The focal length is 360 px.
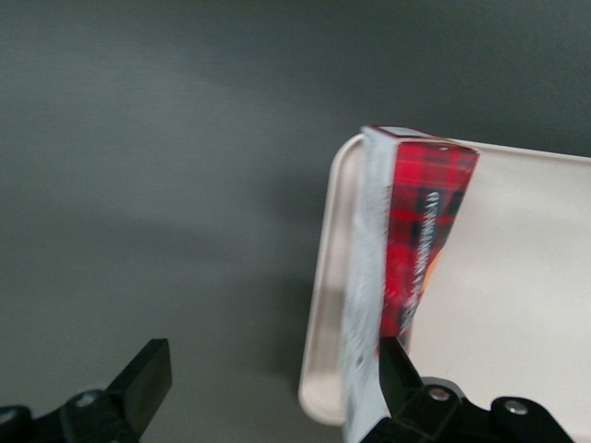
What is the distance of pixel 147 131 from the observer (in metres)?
0.268

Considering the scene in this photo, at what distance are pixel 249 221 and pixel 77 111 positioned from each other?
15.1 cm

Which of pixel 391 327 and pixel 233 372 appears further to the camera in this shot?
pixel 233 372

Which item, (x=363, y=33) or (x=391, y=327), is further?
(x=363, y=33)

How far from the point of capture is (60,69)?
25.7 centimetres

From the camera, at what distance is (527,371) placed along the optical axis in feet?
1.059

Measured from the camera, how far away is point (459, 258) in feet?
0.968

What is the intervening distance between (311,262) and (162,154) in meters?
0.144

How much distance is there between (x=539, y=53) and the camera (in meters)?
0.256

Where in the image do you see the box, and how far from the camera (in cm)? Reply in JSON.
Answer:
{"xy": [405, 268], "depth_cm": 17.0}

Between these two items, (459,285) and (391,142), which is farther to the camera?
(459,285)

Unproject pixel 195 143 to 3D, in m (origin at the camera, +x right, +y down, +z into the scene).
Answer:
(-0.078, -0.063, 0.270)

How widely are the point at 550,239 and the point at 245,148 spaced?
0.257 metres

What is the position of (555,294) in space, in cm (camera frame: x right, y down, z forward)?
(21.9, 5.9, 30.3)

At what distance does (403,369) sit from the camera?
119 millimetres

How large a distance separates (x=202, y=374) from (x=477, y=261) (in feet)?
0.849

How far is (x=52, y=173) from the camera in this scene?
0.903 feet

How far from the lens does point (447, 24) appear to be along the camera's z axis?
251 mm
